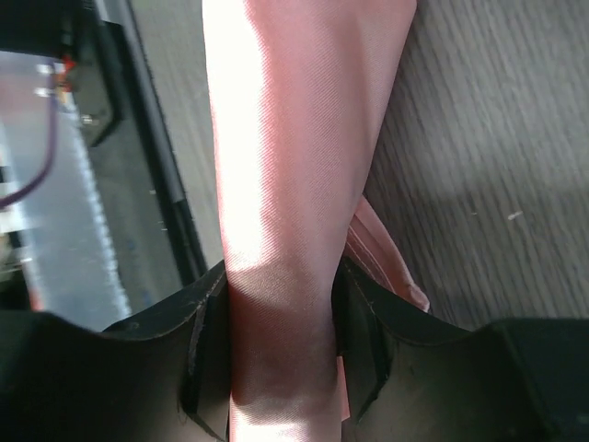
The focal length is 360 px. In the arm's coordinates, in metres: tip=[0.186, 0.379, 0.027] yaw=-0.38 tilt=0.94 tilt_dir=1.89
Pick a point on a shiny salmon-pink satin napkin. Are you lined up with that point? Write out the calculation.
Shiny salmon-pink satin napkin: at (301, 69)
Spot straight below the gripper: (312, 255)
Error right in the picture: about 0.034 m (measured parallel to the ground, though from here the point appears left of the landing spot)
Error up in the picture: about 0.066 m
Picture right, in the arm's axes = (cos(yaw), sin(yaw)) = (cos(-0.38), sin(-0.38)) = (0.929, -0.371)
Picture up, in the arm's axes = (-sin(yaw), cos(yaw)) = (0.371, 0.929)
Move = error right * picture right + error up * picture up = 0.034 * (0.929, -0.371) + 0.066 * (0.371, 0.929) = (0.056, 0.049) m
New position = tip + move = (0.186, 0.379) + (0.056, 0.049) = (0.242, 0.428) m
Length of the move = sqrt(0.056^2 + 0.049^2) = 0.074 m
Lined up (within 0.02 m)? 0.074 >= 0.02, so no
